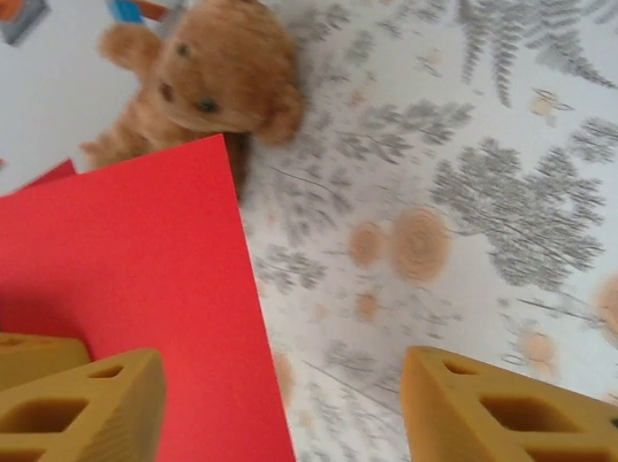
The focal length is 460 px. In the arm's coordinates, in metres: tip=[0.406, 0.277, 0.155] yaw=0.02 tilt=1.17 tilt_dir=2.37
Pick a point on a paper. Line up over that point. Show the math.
Paper: pixel (131, 298)
Going straight down, the gripper lands at: (614, 347)
Gap right in the picture ≈ -0.105 m
Gap up in the picture ≈ 0.019 m
Picture right, in the arm's axes = (cos(yaw), sin(yaw)) = (cos(0.02), sin(0.02)) = (1.000, 0.020)
Picture up, in the arm's axes = (-sin(yaw), cos(yaw)) = (-0.020, 1.000)
Move = gap right · picture right + gap up · picture up = -0.105 · (1.000, 0.020) + 0.019 · (-0.020, 1.000) = (-0.105, 0.017) m
Target = tip + move = (0.406, 0.277) + (-0.105, 0.017) = (0.301, 0.294) m
Length of the move = √((-0.105)² + 0.017²) = 0.106 m
Lined up before the move (within 0.02 m)? 0.106 ≥ 0.02, so no
